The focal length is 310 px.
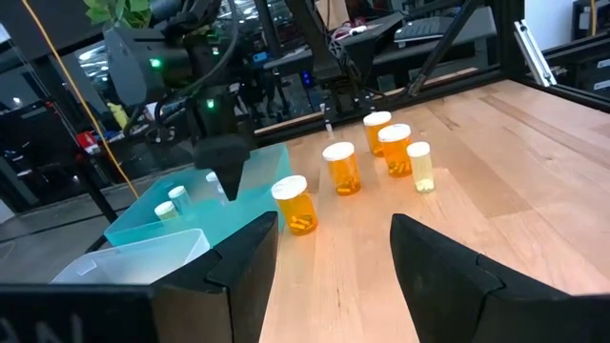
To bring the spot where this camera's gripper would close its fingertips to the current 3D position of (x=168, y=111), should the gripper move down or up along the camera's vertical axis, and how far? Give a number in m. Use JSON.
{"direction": "up", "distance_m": 0.095}

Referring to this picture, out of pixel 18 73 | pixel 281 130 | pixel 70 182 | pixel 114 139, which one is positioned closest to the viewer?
pixel 281 130

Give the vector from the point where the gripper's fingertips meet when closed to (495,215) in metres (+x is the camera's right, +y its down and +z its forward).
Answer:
(0.183, 0.024, 0.207)

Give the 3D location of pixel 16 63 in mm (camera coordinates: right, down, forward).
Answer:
(-2582, -985, 2711)

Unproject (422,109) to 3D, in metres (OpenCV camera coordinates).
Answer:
(0.243, -0.138, 0.650)

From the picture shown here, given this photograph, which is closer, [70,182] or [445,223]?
[445,223]

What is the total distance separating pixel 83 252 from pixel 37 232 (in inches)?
46.25

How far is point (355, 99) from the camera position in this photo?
2.309 ft

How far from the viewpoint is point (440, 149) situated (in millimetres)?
474

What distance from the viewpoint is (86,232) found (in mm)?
2563

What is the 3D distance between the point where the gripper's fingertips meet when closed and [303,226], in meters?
0.282

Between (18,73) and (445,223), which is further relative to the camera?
(18,73)

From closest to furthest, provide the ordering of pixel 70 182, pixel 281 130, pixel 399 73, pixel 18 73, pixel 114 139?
pixel 281 130 → pixel 399 73 → pixel 114 139 → pixel 18 73 → pixel 70 182

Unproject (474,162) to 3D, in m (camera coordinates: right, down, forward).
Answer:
(0.223, -0.016, 0.413)

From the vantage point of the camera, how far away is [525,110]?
1.631ft

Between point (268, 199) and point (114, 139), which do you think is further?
point (114, 139)

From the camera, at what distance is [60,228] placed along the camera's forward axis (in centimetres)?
282.4

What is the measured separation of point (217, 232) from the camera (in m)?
0.402

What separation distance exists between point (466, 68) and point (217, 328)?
0.841 m

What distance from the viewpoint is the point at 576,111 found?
450 millimetres

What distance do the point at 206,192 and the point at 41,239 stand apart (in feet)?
10.327

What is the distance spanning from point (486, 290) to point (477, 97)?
655 mm

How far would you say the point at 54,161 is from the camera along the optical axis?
191.5cm

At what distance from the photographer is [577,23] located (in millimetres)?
2593

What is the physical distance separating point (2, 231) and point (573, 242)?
4.665m

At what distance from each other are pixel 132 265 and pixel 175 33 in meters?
0.282

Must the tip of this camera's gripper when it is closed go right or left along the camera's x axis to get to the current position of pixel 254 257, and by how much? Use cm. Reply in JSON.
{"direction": "left", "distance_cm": 2.3}
